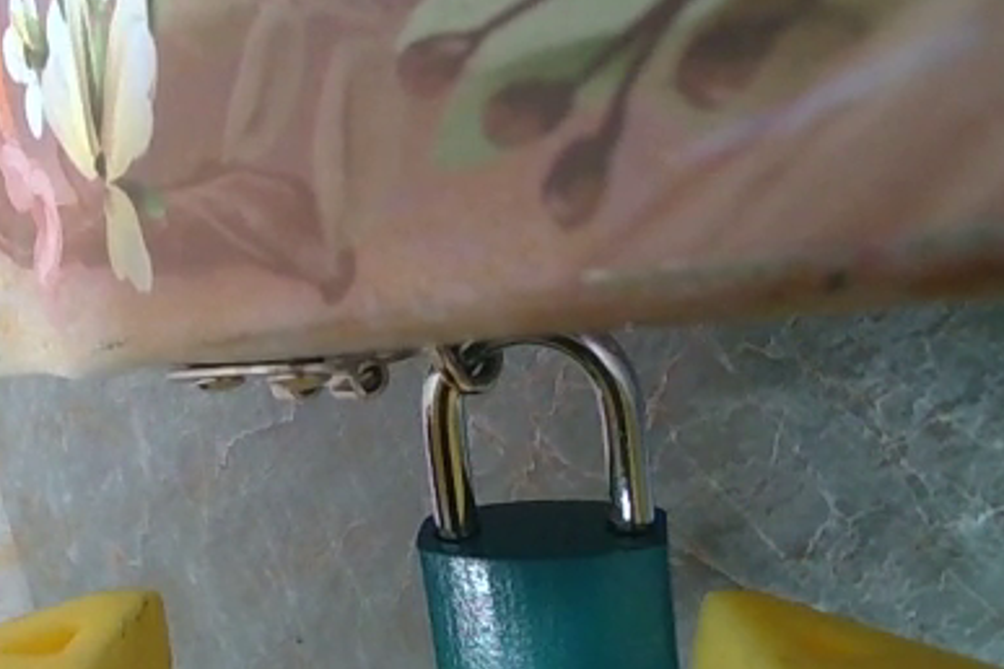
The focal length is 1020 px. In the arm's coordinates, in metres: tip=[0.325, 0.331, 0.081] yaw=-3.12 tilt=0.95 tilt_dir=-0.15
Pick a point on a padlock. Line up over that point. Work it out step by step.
Padlock: pixel (548, 633)
Where the gripper would land: (497, 601)
Error right in the picture ≈ 0.005 m
Error up in the picture ≈ -0.002 m
Picture right, in the arm's axes = (cos(yaw), sin(yaw)) = (cos(-3.12), sin(-3.12)) = (-1.000, -0.022)
Picture up, in the arm's axes = (-sin(yaw), cos(yaw)) = (0.022, -1.000)
Move = error right * picture right + error up * picture up = 0.005 * (-1.000, -0.022) + (-0.002) * (0.022, -1.000) = (-0.005, 0.002) m
Goal = tip + move = (0.325, 0.331) + (-0.005, 0.002) = (0.320, 0.333) m
Distance to move = sqrt((-0.005)^2 + 0.002^2) = 0.005 m
Already lined up (within 0.02 m)? 0.005 < 0.02, so yes
